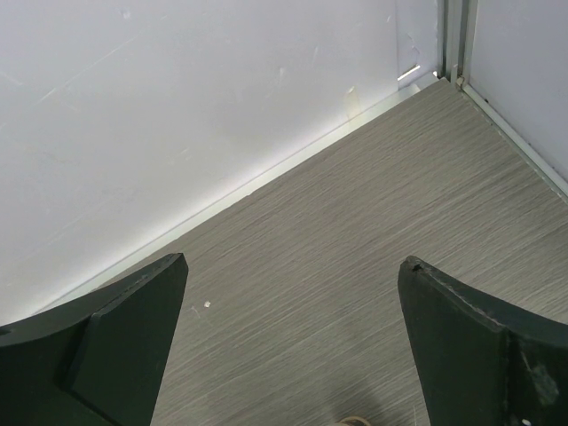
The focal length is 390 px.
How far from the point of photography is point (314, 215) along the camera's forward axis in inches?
18.17

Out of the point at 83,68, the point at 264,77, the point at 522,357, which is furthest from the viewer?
the point at 264,77

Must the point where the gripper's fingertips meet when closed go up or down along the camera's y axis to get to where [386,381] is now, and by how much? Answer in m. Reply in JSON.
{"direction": "down", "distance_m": 0.144}

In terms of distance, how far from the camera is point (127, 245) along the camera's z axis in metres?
0.537

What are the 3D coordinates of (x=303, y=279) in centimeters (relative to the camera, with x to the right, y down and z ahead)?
(2.2, 7.5, 43.6)

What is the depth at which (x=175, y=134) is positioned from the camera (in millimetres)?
419

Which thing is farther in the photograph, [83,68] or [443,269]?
[443,269]

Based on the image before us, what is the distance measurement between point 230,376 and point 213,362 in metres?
0.027

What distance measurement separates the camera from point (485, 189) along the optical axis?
40.2 cm

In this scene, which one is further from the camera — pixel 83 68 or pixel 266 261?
pixel 266 261

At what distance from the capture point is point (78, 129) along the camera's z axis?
368 mm

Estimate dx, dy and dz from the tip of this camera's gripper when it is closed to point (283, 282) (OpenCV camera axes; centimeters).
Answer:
(-0.2, 6.1, 29.3)

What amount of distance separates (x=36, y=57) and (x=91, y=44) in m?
0.042

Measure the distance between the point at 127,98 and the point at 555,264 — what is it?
43.3 centimetres

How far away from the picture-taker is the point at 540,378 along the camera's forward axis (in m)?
0.061

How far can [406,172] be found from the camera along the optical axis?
442mm

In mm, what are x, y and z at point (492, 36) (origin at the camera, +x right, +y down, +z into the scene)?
(222, -188, 401)

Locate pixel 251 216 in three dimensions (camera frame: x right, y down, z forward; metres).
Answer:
(-0.041, 0.005, 0.492)

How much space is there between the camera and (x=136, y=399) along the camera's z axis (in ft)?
0.349

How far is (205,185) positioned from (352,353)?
0.274m

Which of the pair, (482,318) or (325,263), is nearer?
(482,318)

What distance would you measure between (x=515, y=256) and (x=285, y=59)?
304 mm

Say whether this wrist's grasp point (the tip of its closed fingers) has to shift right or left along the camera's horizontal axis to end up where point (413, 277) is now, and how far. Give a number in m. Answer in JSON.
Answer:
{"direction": "right", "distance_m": 0.042}

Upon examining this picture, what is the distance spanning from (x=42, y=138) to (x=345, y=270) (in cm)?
32.7

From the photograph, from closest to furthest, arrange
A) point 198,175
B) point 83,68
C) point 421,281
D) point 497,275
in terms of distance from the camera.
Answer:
point 421,281 < point 83,68 < point 497,275 < point 198,175

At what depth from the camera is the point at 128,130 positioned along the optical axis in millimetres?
392

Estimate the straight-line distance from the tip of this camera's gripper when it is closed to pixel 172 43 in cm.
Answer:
27.1
